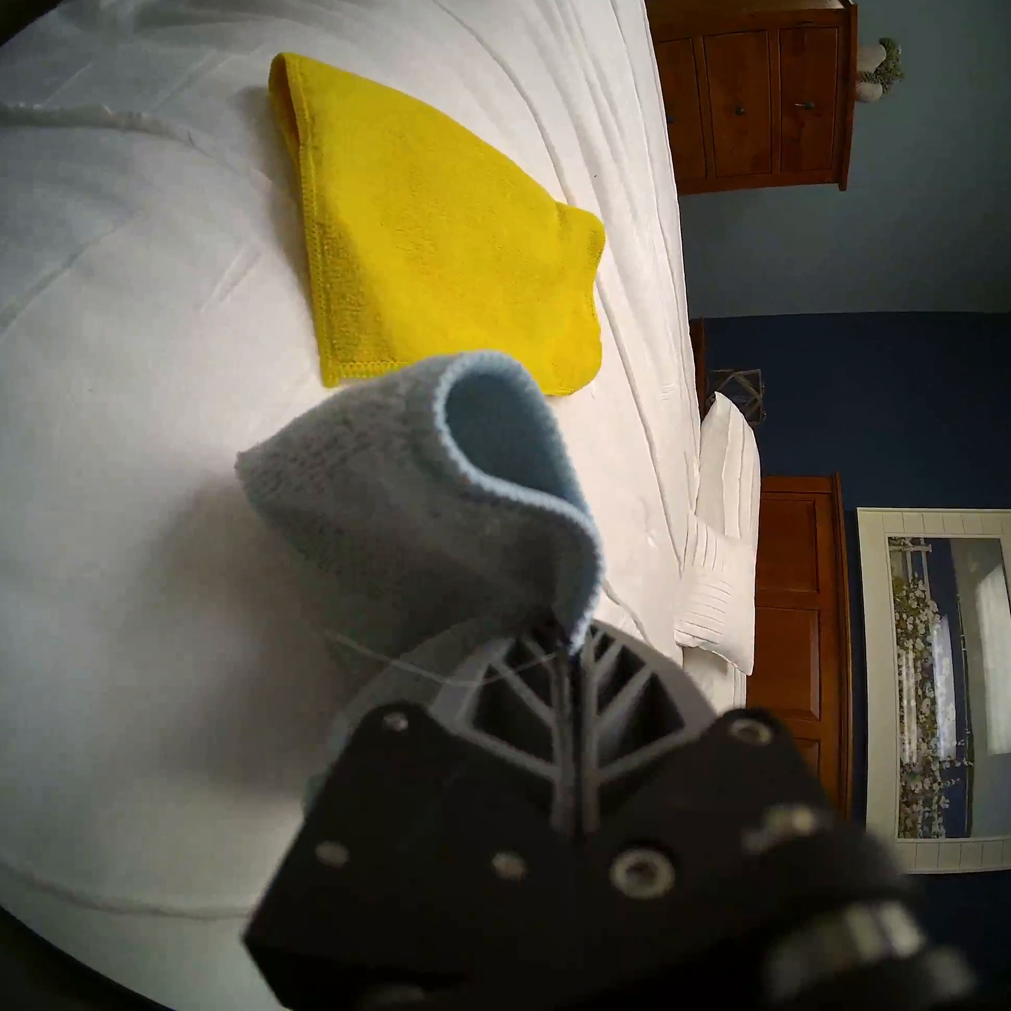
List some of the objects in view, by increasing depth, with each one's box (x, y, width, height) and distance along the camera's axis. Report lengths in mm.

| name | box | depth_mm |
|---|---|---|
| yellow cloth | [269, 53, 336, 341] | 210 |
| white pillow | [675, 515, 81, 160] | 1222 |
| white pillow | [696, 395, 64, 155] | 1513 |
| wooden dresser | [747, 476, 106, 340] | 1788 |
| framed picture | [709, 369, 56, 60] | 2129 |

